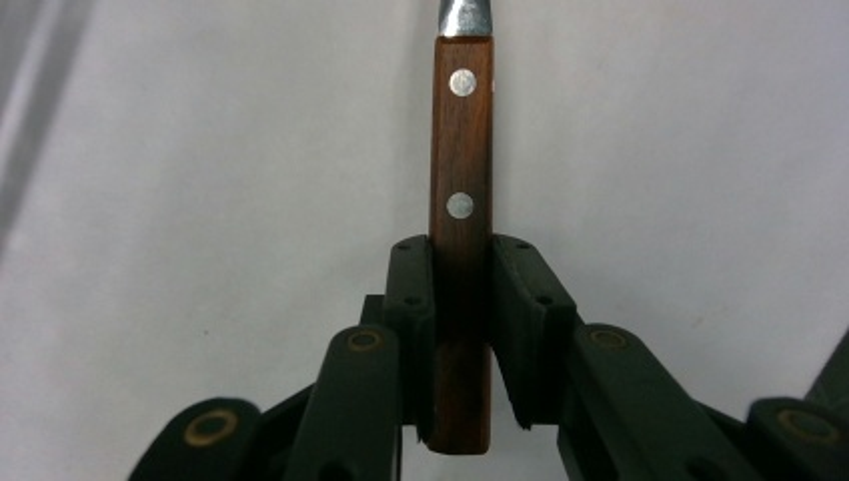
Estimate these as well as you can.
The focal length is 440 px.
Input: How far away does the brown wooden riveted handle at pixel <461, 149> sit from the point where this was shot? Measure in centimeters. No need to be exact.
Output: 9cm
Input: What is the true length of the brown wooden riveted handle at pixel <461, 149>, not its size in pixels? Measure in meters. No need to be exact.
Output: 0.09m
